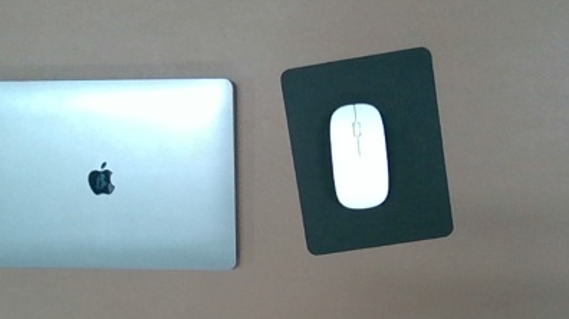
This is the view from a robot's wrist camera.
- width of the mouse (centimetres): 5.7
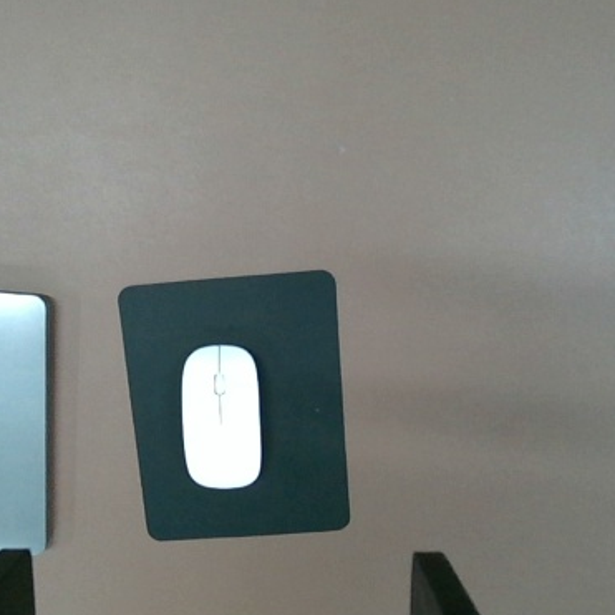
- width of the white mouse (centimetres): 5.8
